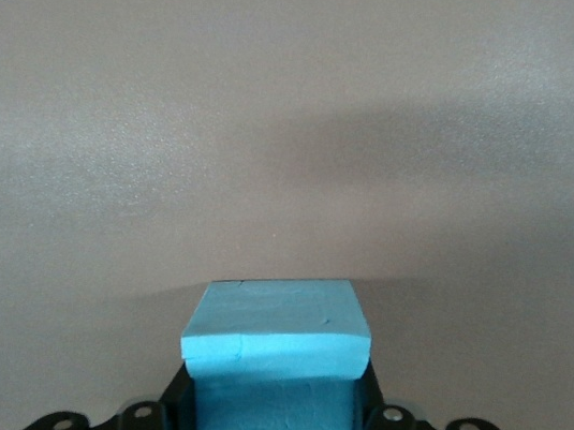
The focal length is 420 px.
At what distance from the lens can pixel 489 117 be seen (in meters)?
0.17

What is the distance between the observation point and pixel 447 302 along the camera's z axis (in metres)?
0.18

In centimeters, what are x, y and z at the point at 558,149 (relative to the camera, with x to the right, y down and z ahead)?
(11.7, -2.8, 17.4)

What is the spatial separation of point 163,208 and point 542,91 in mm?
168

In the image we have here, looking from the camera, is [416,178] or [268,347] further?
[416,178]

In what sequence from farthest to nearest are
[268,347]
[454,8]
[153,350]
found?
[153,350] → [454,8] → [268,347]

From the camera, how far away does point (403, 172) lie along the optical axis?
0.18 meters

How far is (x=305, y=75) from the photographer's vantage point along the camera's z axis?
172mm

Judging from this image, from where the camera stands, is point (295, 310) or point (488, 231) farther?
point (488, 231)

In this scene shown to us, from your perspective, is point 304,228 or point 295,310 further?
point 304,228

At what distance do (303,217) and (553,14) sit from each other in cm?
13.2

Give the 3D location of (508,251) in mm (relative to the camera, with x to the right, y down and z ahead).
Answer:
(99, 16, 181)

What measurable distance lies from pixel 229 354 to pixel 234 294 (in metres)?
0.04

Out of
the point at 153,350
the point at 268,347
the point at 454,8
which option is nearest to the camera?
the point at 268,347

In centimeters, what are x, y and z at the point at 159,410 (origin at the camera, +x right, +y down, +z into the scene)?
(-3.5, 5.4, 11.4)

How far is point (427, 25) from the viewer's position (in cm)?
16.8

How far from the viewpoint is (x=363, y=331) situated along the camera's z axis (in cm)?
13.4

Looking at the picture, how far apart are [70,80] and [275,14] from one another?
0.09m

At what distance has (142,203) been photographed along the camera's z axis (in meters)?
0.18

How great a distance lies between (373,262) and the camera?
0.599ft

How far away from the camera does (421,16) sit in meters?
0.17

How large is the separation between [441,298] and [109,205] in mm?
152

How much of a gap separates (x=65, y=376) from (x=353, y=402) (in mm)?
138
